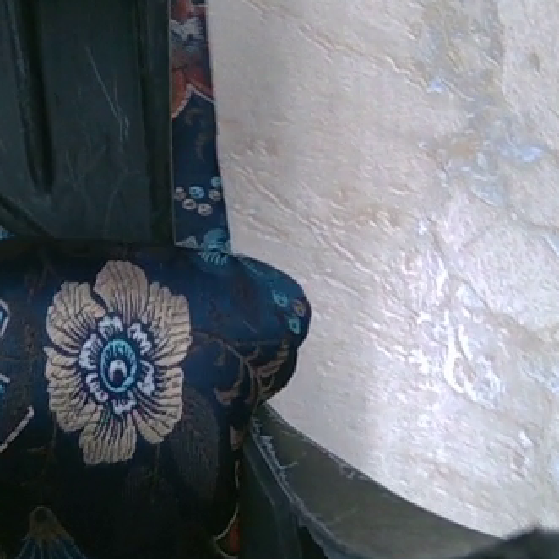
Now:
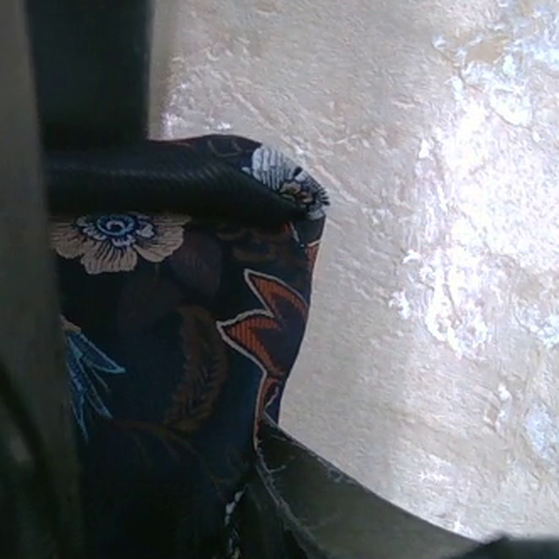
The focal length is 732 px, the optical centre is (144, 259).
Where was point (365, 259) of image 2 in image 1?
[383, 321]
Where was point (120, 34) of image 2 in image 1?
moved
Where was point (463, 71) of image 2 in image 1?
[445, 165]
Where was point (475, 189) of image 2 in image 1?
[470, 259]
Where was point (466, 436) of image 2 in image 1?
[498, 484]
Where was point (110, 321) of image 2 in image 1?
moved
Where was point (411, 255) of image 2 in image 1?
[423, 317]
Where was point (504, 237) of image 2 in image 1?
[501, 299]
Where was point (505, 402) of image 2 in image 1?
[528, 449]
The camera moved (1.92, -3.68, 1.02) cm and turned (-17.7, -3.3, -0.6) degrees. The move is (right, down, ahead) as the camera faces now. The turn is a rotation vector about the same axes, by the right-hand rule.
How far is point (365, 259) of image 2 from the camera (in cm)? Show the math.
Same point in image 1: (383, 321)
Lens distortion: small
With the camera's turn undone = (383, 321) rotated by (17.7, 3.3, 0.6) degrees = (437, 94)
Parallax in y = 94 - 259 = -165 px
Pixels from centre = 94 - 259 = -165 px
Depth = (focal length * move down - pixels from centre * move ahead) / parallax = (732 * (-3.68) - (-165) * 1.02) / (-165) = (-2693.76 - (-168.3)) / (-165) = -2525.46 / (-165) = 15.3 cm
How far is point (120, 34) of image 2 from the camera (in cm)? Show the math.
Same point in image 1: it moved, so can't triangulate
Estimated depth: about 12.4 cm
